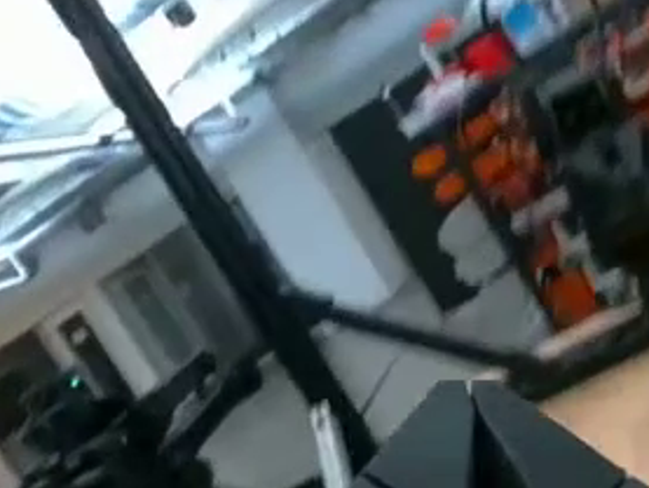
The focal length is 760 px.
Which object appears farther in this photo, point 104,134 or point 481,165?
point 104,134

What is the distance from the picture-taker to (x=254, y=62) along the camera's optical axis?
420.4 centimetres

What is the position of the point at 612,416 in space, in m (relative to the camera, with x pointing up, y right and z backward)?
(-0.144, 0.242, -0.611)

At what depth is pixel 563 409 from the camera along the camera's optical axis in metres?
0.682

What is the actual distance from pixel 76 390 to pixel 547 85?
562 mm

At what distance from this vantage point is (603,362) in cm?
70.4

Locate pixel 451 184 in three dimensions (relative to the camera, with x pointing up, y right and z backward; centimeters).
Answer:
(21.0, 45.3, -267.1)

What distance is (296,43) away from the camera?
414.5 centimetres

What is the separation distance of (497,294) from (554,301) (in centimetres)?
20.7

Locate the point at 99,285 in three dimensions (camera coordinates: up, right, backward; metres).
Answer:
(-0.238, -1.270, -4.445)

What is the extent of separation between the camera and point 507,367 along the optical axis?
2.432 ft

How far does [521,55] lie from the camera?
213.8 cm

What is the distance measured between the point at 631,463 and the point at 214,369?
2.242 ft

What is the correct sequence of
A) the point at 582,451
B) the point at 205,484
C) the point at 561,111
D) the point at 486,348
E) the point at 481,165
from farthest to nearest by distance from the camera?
1. the point at 481,165
2. the point at 205,484
3. the point at 486,348
4. the point at 561,111
5. the point at 582,451

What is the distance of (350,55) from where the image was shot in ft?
13.455

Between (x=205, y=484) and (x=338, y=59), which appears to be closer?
(x=205, y=484)

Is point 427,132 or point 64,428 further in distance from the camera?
point 427,132

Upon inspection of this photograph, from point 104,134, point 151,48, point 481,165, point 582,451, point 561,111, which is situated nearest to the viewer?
point 582,451

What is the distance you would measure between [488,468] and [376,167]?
4061 mm

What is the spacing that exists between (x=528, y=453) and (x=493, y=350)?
692mm

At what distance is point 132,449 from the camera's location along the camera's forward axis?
2.747 ft

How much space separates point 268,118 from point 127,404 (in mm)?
3516

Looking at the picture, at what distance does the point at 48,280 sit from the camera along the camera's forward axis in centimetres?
446.2
